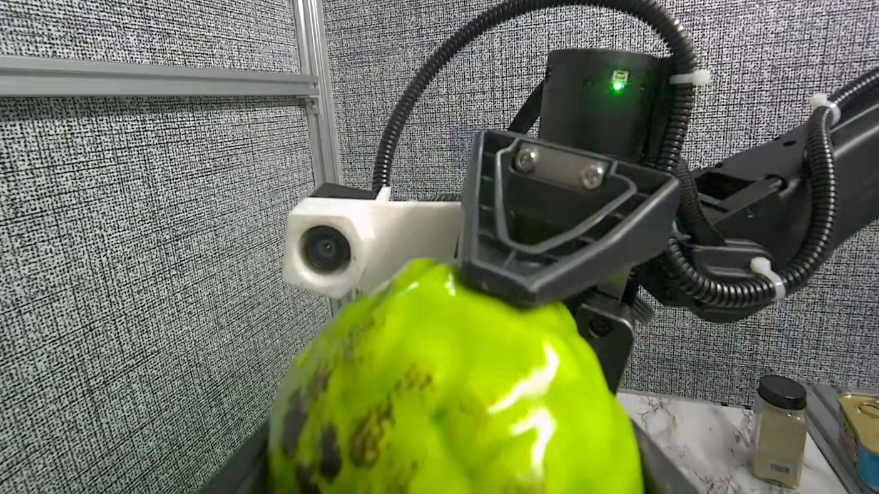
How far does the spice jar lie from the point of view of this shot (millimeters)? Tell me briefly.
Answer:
Around 457mm.
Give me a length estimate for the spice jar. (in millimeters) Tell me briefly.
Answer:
My estimate is 110mm.
